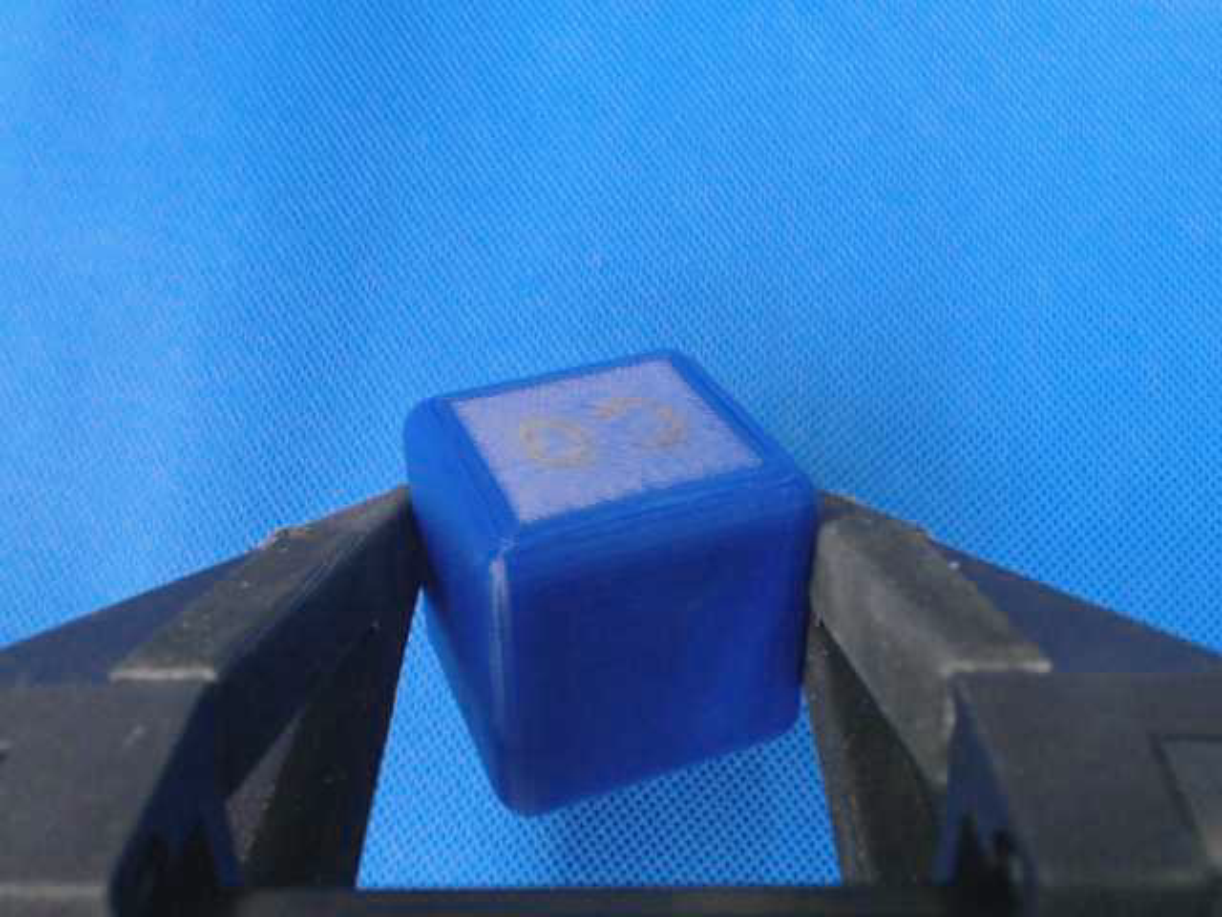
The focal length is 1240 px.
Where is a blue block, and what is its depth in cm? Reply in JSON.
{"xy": [602, 574], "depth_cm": 12.9}
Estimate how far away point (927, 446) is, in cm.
21.0
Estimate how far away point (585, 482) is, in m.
0.134
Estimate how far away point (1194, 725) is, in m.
0.083
